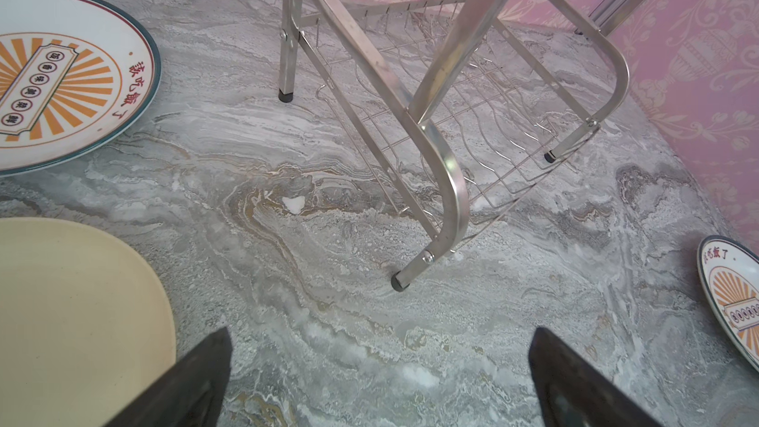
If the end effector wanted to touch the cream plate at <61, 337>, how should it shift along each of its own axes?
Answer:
left by 8.1 inches, then down by 3.6 inches, then forward by 2.7 inches
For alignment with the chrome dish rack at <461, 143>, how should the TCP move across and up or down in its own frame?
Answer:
right by 4.3 inches, then down by 2.8 inches
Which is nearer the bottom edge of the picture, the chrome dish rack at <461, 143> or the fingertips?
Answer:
the fingertips
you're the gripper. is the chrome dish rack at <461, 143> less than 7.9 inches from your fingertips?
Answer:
nope
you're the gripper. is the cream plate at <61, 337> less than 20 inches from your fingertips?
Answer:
yep
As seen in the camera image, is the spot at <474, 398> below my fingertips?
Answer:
yep
